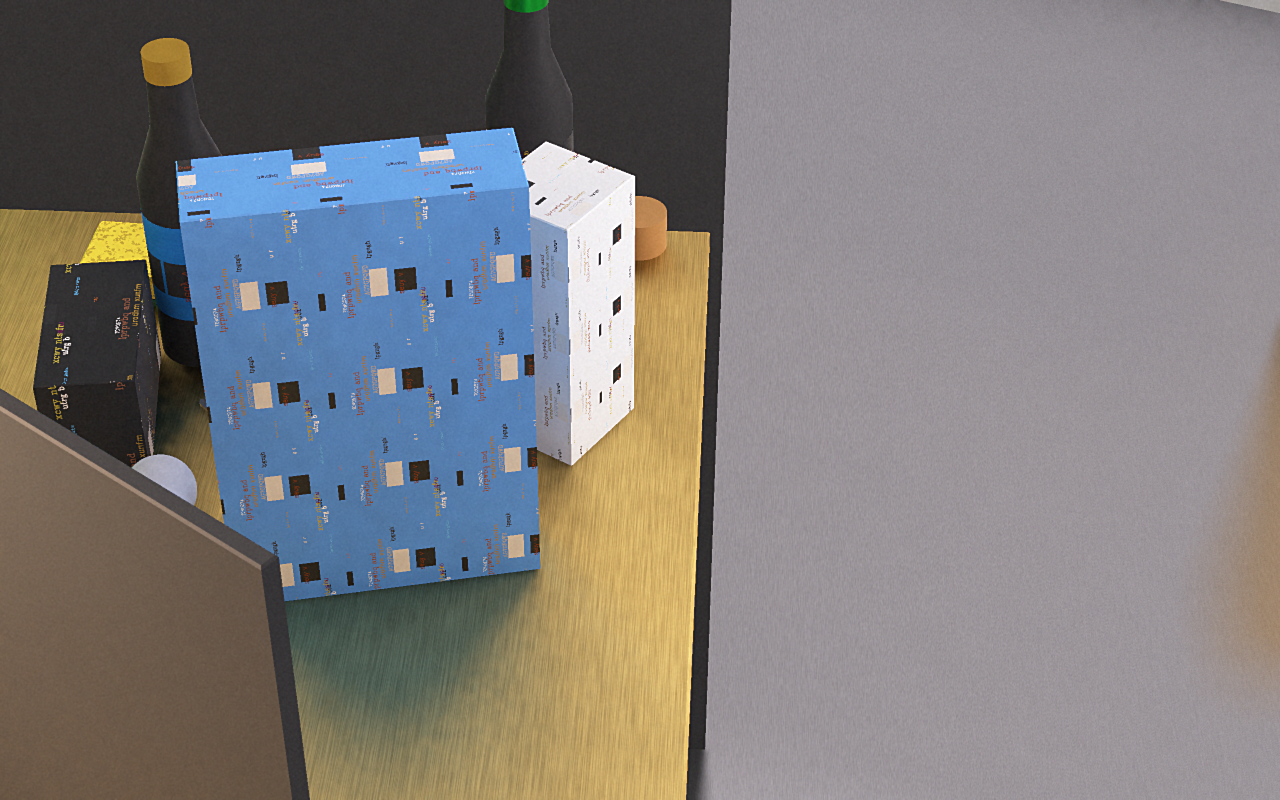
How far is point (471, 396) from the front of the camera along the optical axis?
1.334m

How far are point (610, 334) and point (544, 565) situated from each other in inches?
6.18

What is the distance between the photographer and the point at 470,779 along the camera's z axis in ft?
4.268

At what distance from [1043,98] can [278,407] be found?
2475 mm

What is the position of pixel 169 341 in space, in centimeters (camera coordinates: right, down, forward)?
(-31.9, -4.0, 157.8)

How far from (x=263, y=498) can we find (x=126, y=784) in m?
0.459

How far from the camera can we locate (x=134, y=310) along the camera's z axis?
1498 mm

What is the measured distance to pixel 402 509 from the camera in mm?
1379

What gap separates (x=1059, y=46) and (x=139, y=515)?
3112mm

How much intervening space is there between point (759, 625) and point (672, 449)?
1.221 metres

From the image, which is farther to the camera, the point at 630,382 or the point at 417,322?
the point at 630,382

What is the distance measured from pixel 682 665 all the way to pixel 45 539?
59.3 cm

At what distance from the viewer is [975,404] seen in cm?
302.6

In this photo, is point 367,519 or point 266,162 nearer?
point 266,162

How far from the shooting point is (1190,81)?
3638mm

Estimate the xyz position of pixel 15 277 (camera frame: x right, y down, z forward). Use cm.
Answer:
(-44.6, -8.7, 165.9)

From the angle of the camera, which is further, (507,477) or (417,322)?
(507,477)

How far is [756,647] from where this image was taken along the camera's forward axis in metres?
2.685

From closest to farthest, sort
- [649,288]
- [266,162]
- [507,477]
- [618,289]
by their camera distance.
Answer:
1. [266,162]
2. [507,477]
3. [618,289]
4. [649,288]

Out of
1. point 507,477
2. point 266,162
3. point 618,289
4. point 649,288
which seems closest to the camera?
point 266,162

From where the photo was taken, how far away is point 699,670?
2.485 meters

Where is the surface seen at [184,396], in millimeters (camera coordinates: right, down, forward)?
(-305, -2, 1558)

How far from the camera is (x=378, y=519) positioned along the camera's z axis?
138.0 cm
